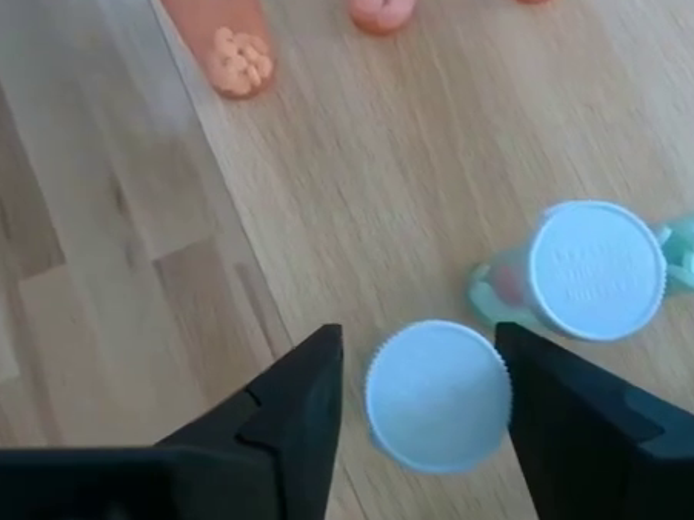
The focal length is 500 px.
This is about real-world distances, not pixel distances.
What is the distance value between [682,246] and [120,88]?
31.3cm

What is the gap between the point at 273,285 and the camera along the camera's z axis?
15.0 cm

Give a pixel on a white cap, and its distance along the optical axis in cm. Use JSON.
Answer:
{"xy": [439, 396], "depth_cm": 8.6}

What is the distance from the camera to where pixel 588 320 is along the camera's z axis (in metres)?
0.088

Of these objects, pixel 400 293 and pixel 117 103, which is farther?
pixel 117 103

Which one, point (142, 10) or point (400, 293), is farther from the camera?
point (142, 10)

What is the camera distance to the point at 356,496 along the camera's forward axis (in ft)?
0.469

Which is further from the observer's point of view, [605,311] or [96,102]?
[96,102]

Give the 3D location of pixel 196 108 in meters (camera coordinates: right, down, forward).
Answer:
(-0.047, -0.047, 0.158)

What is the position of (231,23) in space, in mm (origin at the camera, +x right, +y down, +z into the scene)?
(-33, -68, 146)

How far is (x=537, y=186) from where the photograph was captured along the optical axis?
0.160 m

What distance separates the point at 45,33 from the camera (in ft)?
1.048

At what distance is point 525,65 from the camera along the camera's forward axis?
16.5cm

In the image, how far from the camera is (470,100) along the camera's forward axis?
164mm

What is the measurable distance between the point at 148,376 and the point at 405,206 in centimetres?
20.7

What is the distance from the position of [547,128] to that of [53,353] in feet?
0.933

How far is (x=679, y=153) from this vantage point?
0.529ft

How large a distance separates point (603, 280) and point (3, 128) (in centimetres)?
34.6
